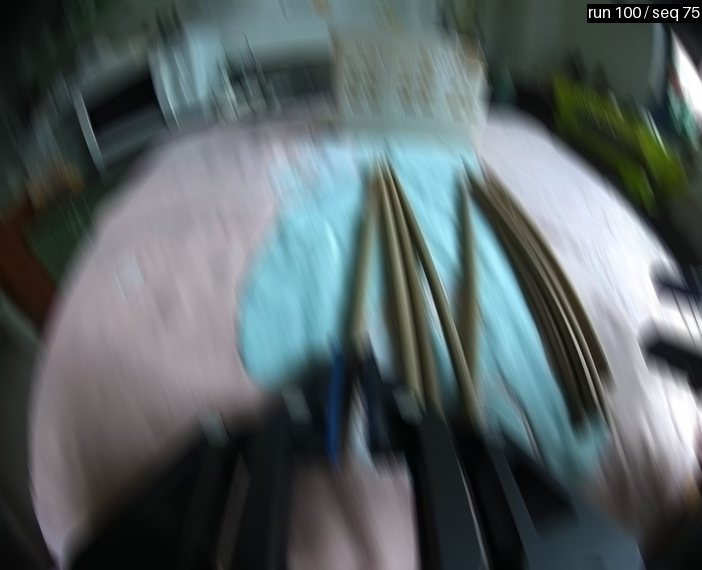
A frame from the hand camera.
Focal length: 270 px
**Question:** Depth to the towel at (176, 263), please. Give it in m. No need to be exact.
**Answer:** 0.17 m or so.

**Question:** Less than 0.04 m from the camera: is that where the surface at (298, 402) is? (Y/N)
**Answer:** N.

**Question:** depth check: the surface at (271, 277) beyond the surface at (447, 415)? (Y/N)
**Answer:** Y.

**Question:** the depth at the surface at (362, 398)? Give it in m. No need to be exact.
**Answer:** The camera is 0.12 m from the surface at (362, 398).

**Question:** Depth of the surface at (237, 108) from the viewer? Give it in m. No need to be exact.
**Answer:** I'd say 0.53 m.

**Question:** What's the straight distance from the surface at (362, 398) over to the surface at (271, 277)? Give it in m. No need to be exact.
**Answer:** That's roughly 0.09 m.

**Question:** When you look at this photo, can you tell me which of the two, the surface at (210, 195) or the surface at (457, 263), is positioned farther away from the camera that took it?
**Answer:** The surface at (210, 195) is farther.

